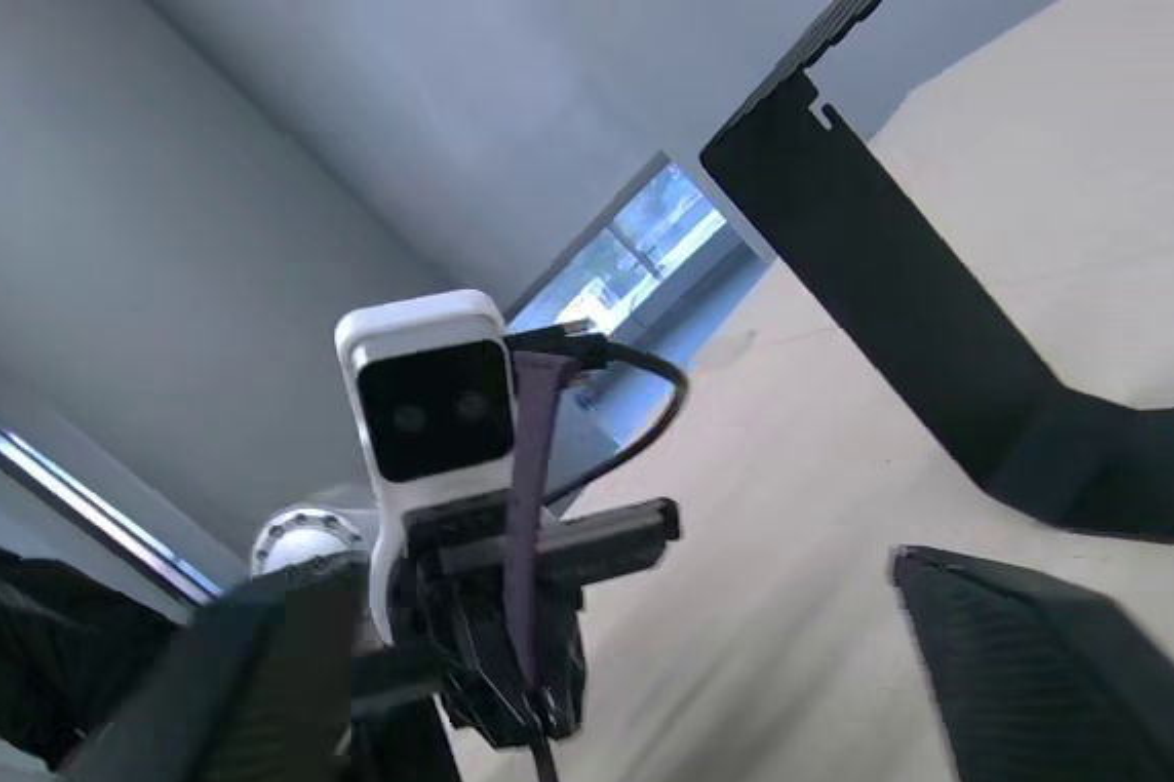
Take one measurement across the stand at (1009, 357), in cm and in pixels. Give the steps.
True size ~ 17.8 cm
Endpoints: (776, 68), (1158, 541)
Apparent size = sqrt((1158 - 776)**2 + (541 - 68)**2) = 608 px
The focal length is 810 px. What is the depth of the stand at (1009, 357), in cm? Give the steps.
Distance from the camera = focal length * true size / apparent size = 810 * 17.8 / 608 = 23.7 cm
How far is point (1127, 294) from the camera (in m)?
0.329
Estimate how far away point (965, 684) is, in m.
0.087
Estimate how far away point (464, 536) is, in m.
0.219
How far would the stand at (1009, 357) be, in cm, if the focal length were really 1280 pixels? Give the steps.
Distance from the camera = focal length * true size / apparent size = 1280 * 17.8 / 608 = 37.5 cm
